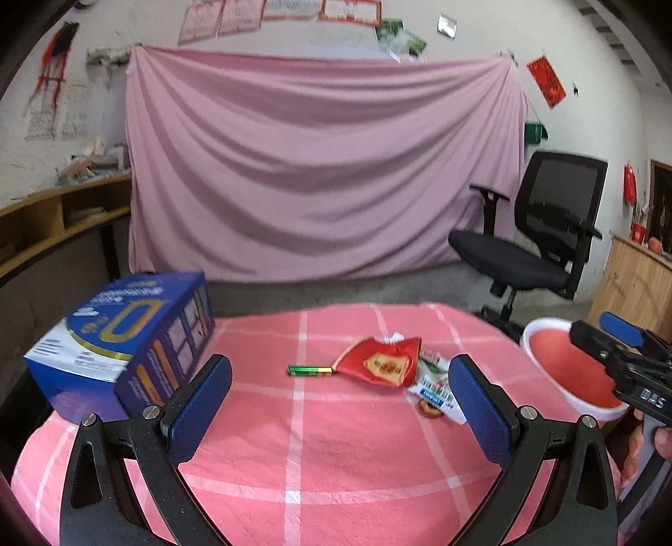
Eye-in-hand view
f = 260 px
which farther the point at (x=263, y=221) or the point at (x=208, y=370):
point at (x=263, y=221)
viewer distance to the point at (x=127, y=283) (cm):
22.9
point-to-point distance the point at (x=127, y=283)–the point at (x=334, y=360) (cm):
26.0
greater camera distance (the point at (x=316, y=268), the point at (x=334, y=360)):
point at (x=316, y=268)
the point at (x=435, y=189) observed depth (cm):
100.5
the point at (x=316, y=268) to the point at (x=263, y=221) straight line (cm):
29.1
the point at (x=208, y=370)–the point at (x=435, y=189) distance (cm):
112.3
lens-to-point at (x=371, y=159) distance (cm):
92.3
